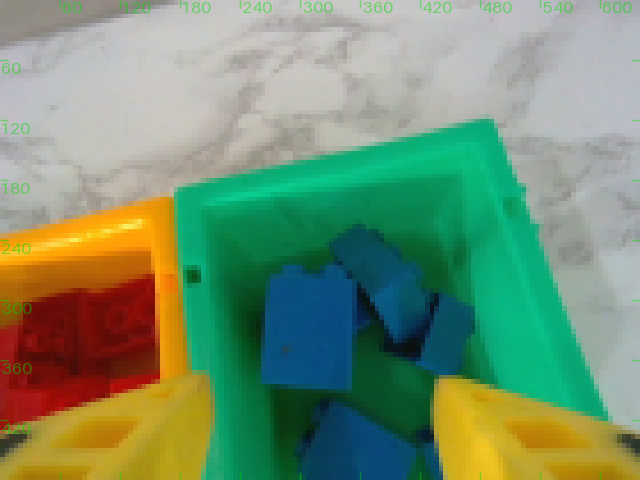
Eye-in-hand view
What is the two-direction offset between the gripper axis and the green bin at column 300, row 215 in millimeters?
Left: 10 mm, up: 13 mm
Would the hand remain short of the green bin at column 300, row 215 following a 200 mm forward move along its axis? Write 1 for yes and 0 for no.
0
